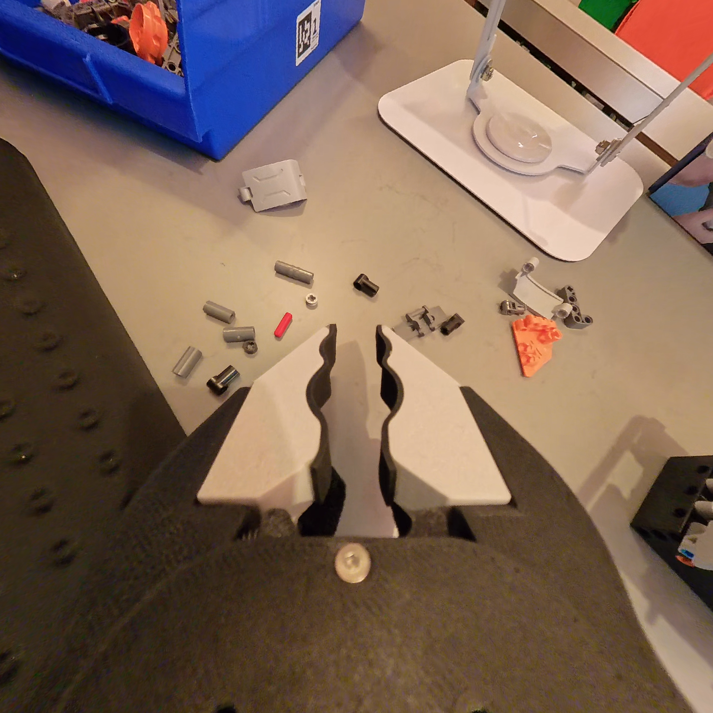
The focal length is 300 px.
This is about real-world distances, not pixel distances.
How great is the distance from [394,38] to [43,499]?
467 mm

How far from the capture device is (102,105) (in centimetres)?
21.5

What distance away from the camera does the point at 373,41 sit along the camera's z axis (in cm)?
30.7

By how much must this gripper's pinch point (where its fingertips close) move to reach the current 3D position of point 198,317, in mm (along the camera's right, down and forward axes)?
(-92, -8, 21)

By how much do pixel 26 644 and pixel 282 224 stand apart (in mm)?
224

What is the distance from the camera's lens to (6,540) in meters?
0.11

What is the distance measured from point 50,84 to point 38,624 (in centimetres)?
33.5

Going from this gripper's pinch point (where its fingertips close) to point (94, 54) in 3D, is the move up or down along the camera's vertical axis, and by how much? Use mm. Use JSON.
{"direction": "up", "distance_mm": 151}

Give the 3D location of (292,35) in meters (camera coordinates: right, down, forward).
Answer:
(-0.047, -0.236, 0.220)

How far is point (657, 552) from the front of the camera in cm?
16.3

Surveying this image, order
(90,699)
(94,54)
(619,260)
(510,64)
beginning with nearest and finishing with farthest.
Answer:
(90,699) < (94,54) < (619,260) < (510,64)

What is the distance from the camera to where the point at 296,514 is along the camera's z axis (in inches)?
2.89

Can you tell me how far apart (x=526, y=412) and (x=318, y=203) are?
0.20 meters

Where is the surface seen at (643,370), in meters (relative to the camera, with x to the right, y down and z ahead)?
(0.200, 0.010, 0.209)

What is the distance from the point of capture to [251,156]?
0.740 ft

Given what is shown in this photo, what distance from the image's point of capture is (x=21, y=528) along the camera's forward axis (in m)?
0.11

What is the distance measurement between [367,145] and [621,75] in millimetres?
374

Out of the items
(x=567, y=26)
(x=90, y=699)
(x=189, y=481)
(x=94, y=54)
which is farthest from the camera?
(x=567, y=26)

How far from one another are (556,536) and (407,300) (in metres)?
0.16

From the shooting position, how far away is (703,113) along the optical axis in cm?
36.2

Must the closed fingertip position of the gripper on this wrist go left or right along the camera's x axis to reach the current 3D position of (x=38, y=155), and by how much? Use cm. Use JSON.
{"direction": "left", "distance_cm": 20.9}

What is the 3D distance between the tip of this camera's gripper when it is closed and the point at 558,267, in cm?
18.4

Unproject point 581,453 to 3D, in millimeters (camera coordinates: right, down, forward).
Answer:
(135, 58, 179)

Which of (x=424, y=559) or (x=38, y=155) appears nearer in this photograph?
(x=424, y=559)

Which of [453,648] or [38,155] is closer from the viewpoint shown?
[453,648]

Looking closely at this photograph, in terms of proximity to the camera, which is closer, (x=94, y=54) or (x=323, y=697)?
(x=323, y=697)

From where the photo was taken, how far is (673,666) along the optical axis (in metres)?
0.14
